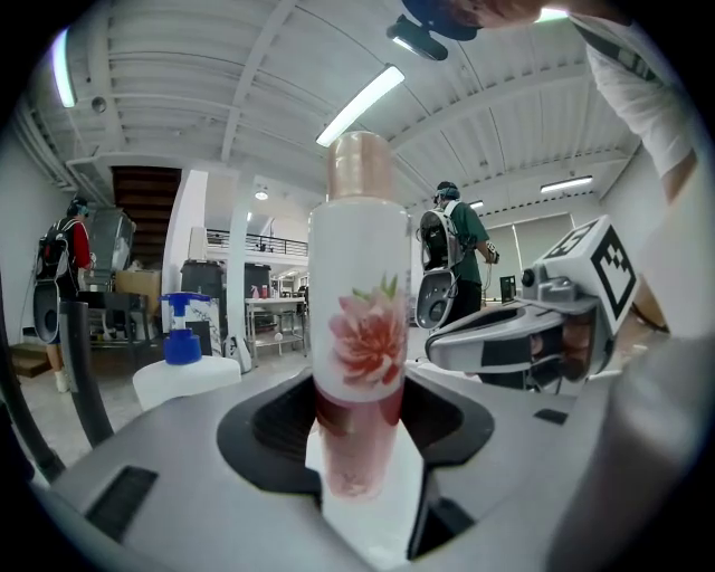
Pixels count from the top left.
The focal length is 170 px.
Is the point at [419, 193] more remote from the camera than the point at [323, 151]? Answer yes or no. yes
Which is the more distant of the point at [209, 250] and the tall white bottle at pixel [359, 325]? the point at [209, 250]
